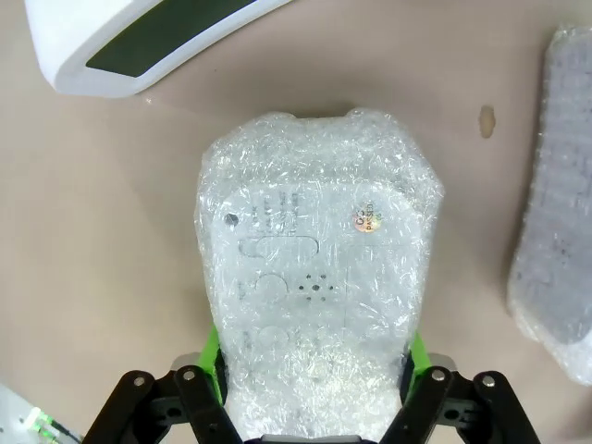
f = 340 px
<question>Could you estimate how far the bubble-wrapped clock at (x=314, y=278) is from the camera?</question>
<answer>101 mm.</answer>
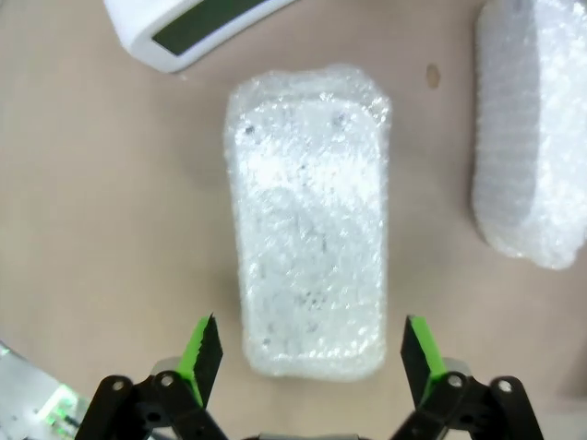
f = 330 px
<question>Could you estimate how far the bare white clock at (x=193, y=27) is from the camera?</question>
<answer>157 mm.</answer>
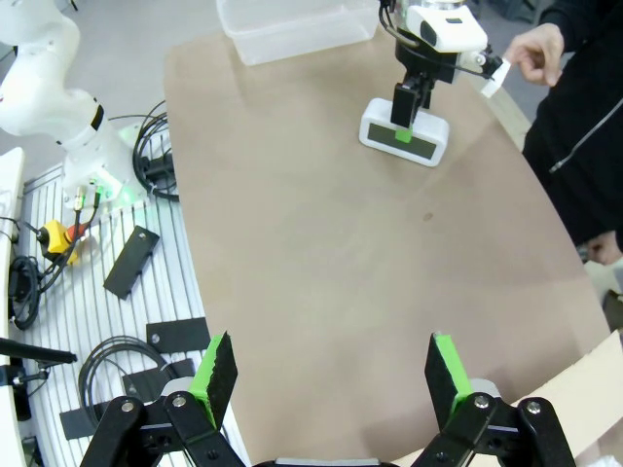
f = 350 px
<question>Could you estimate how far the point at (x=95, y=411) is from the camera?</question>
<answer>534 mm.</answer>
